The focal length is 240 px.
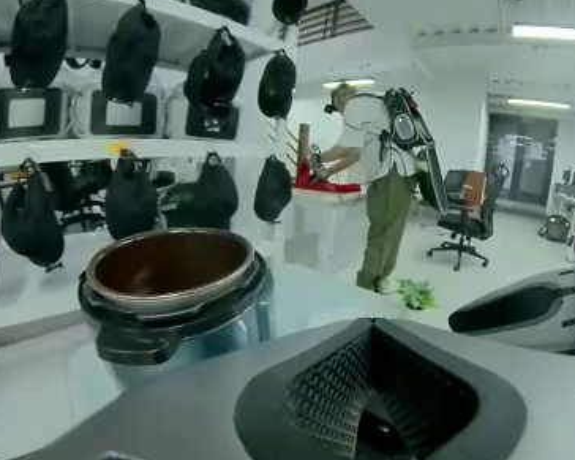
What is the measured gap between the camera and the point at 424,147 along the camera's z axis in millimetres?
1132

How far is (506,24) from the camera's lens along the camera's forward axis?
52.64 inches

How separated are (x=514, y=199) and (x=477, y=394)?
570.0cm

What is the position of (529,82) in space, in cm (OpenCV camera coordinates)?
(412.1, -263.7, 227.3)

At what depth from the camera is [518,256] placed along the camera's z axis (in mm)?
1979

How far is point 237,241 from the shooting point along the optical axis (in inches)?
15.64

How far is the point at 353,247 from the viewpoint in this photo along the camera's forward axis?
7.108 feet

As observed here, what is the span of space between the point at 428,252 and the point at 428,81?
3.122 metres

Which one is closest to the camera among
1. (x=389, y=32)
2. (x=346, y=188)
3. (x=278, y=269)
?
(x=278, y=269)

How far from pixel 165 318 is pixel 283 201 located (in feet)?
2.494

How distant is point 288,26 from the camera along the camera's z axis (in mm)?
811

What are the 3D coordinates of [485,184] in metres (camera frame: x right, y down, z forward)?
(3.194, -0.708, 2.948)

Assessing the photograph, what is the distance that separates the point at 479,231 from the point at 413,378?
8.419 feet

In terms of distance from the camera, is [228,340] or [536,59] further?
[536,59]

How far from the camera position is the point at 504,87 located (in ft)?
8.800

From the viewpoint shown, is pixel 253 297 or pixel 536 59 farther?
pixel 536 59

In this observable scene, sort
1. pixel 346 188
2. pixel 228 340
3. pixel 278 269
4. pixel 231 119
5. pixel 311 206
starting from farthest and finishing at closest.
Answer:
1. pixel 346 188
2. pixel 311 206
3. pixel 231 119
4. pixel 278 269
5. pixel 228 340

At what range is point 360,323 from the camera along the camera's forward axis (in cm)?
10.1

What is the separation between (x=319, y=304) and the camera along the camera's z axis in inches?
22.88

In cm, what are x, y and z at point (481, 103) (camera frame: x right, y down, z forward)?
(309.7, -212.5, 272.7)

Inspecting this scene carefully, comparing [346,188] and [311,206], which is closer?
[311,206]

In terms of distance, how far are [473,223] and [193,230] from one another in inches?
98.98

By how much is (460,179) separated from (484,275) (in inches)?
74.07
